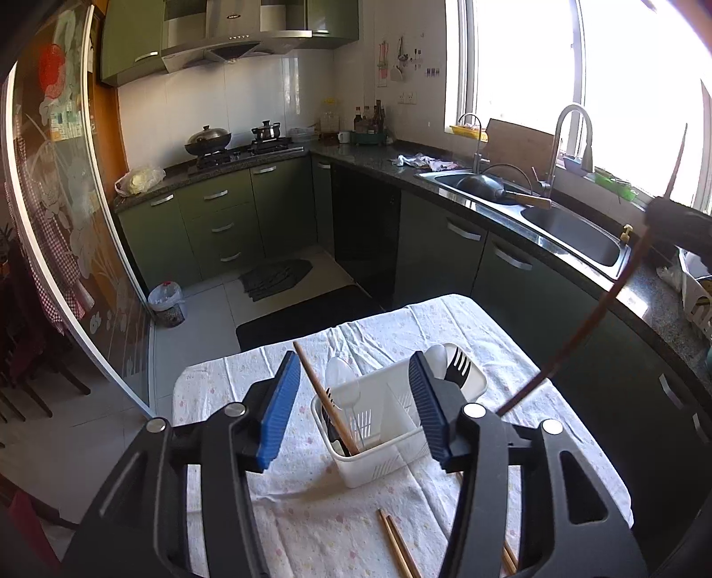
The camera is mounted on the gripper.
1. Estimate the real-world distance between the point at column 368, row 398 and the point at column 323, row 233. (in m) Just the number.
1.74
2. Estimate the real-world distance between the point at column 462, row 151 and the point at column 236, row 237. (in m) Just the number.
1.47
3. Estimate the real-world distance between the point at column 489, row 145 and the point at column 346, row 318. (in m) Just the number.
1.19
4. What distance separates the point at column 462, row 151 from the camera (m)? Just the number.
1.27
5. Quick one: depth of the point at column 368, row 398 (m)? Just the number.
0.23
